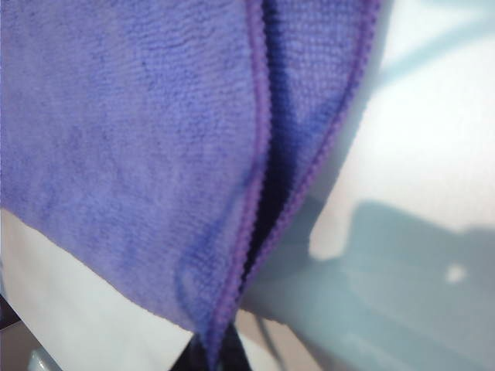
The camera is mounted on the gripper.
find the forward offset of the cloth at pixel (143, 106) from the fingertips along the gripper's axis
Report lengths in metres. 0.055 m or so.
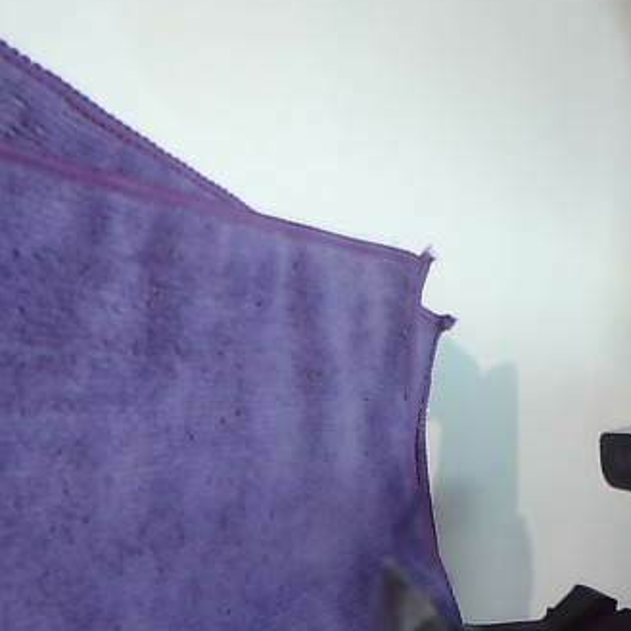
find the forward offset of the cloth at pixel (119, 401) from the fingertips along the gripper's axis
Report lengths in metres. 0.106 m or so.
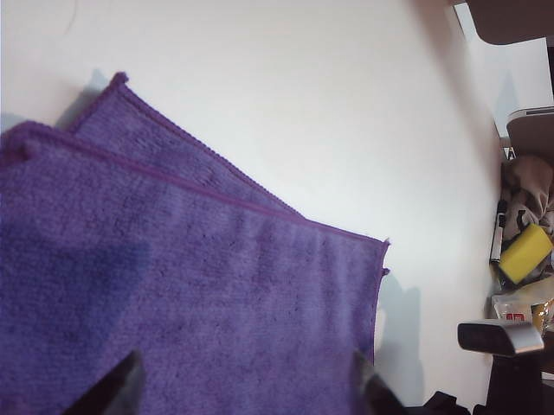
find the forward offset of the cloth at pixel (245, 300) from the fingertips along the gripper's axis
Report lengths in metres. 0.103 m or so.
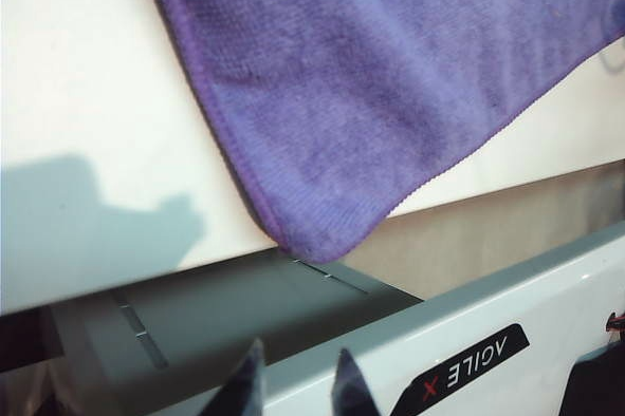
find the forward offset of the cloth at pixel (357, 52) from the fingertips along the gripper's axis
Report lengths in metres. 0.103 m or so.
